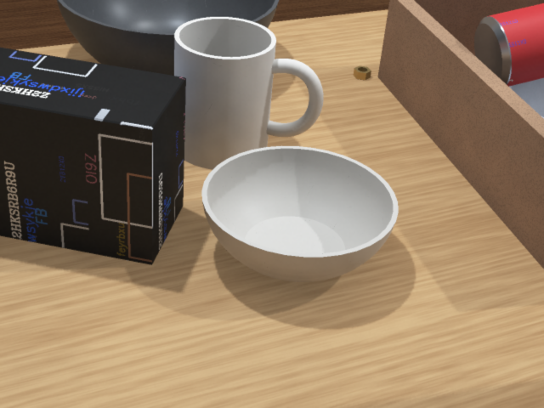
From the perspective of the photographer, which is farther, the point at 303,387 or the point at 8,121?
the point at 8,121

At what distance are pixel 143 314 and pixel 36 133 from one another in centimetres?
11.7

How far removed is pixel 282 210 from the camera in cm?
58.1

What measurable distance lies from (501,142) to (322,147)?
0.135m

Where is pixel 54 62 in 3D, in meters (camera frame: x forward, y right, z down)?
(0.537, -0.130, -0.085)

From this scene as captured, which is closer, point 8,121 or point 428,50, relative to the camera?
point 8,121

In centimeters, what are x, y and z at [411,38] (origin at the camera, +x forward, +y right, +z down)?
(70.0, 10.9, -12.9)

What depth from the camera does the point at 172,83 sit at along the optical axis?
0.526 metres

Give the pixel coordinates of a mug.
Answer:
[234,88]

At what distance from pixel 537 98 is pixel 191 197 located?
0.295 m

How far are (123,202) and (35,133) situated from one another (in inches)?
2.45

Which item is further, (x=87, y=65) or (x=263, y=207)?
(x=263, y=207)

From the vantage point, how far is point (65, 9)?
674 mm

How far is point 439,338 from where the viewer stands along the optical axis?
500 millimetres

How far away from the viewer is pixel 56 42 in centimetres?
290.0

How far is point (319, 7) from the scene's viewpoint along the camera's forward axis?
3.313 metres

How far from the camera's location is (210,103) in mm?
599

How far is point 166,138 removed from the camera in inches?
20.25
